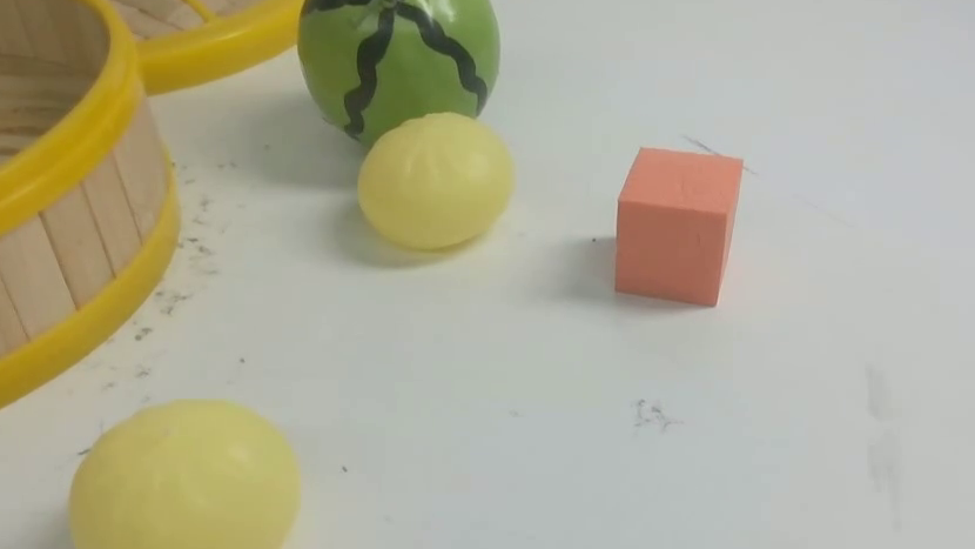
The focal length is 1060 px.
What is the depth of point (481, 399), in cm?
31.6
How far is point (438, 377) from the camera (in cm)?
32.4
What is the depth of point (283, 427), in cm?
31.2
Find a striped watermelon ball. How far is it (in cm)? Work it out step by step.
Pixel: (397, 44)
Edge pixels: (298, 55), (498, 55)
Size in the image = 498 − 298 = 200 px
Real size ≈ 7.2 cm
Distance from the camera = focal length × real size / size in the image = 1060 × 7.2 / 200 = 38.2 cm
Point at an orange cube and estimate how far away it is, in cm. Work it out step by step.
Pixel: (679, 199)
Edge pixels: (662, 298), (686, 151)
Size in the image = √((686 − 662)² + (298 − 151)²) = 149 px
Real size ≈ 4.6 cm
Distance from the camera = focal length × real size / size in the image = 1060 × 4.6 / 149 = 32.7 cm
